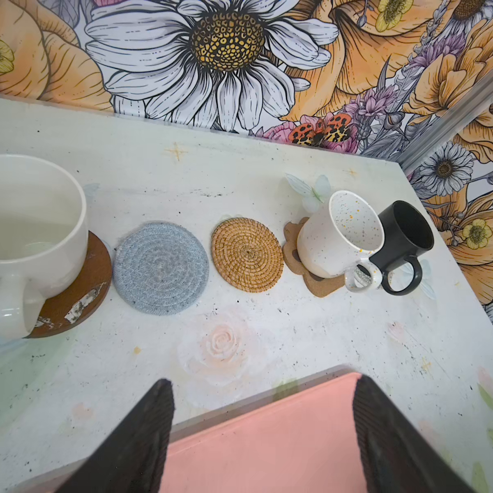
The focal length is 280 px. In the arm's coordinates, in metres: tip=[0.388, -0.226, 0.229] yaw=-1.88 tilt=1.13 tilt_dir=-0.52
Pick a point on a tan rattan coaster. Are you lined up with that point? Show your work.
Tan rattan coaster: pixel (247, 255)
Going straight down, the gripper lands at: (163, 431)
Error right in the image ≈ 0.070 m
Error up in the image ≈ 0.188 m
Image right, in the arm's axes = (cos(yaw), sin(yaw)) = (cos(-1.88), sin(-1.88)) = (-0.304, -0.953)
Image up, in the arm's axes = (-sin(yaw), cos(yaw)) = (0.953, -0.304)
Move = error right · image right + error up · image up = 0.070 · (-0.304, -0.953) + 0.188 · (0.953, -0.304) = (0.158, -0.124) m
Target = tip + move = (0.388, -0.226) + (0.158, -0.124) = (0.546, -0.350) m
Distance to move = √(0.158² + (-0.124)²) = 0.201 m
Lined up (within 0.02 m)? 0.201 ≥ 0.02, so no
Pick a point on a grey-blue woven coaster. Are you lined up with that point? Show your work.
Grey-blue woven coaster: pixel (160, 269)
Going straight down, the gripper lands at: (163, 431)
Error right in the image ≈ -0.036 m
Error up in the image ≈ 0.144 m
Image right, in the arm's axes = (cos(yaw), sin(yaw)) = (cos(-1.88), sin(-1.88)) = (-0.304, -0.953)
Image up, in the arm's axes = (-sin(yaw), cos(yaw)) = (0.953, -0.304)
Move = error right · image right + error up · image up = -0.036 · (-0.304, -0.953) + 0.144 · (0.953, -0.304) = (0.148, -0.009) m
Target = tip + move = (0.388, -0.226) + (0.148, -0.009) = (0.536, -0.235) m
Distance to move = √(0.148² + (-0.009)²) = 0.148 m
Lined up (within 0.02 m)? 0.148 ≥ 0.02, so no
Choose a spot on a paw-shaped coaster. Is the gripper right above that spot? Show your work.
Paw-shaped coaster: pixel (315, 282)
Going straight down, the gripper lands at: (163, 431)
Error right in the image ≈ 0.178 m
Error up in the image ≈ 0.173 m
Image right, in the arm's axes = (cos(yaw), sin(yaw)) = (cos(-1.88), sin(-1.88)) = (-0.304, -0.953)
Image up, in the arm's axes = (-sin(yaw), cos(yaw)) = (0.953, -0.304)
Move = error right · image right + error up · image up = 0.178 · (-0.304, -0.953) + 0.173 · (0.953, -0.304) = (0.111, -0.222) m
Target = tip + move = (0.388, -0.226) + (0.111, -0.222) = (0.499, -0.448) m
Distance to move = √(0.111² + (-0.222)²) = 0.248 m
Lined up (within 0.02 m)? 0.248 ≥ 0.02, so no
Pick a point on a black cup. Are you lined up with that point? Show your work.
Black cup: pixel (404, 238)
Going straight down, the gripper lands at: (163, 431)
Error right in the image ≈ 0.268 m
Error up in the image ≈ 0.210 m
Image right, in the arm's axes = (cos(yaw), sin(yaw)) = (cos(-1.88), sin(-1.88)) = (-0.304, -0.953)
Image up, in the arm's axes = (-sin(yaw), cos(yaw)) = (0.953, -0.304)
Move = error right · image right + error up · image up = 0.268 · (-0.304, -0.953) + 0.210 · (0.953, -0.304) = (0.119, -0.319) m
Target = tip + move = (0.388, -0.226) + (0.119, -0.319) = (0.507, -0.545) m
Distance to move = √(0.119² + (-0.319)²) = 0.340 m
Lined up (within 0.02 m)? 0.340 ≥ 0.02, so no
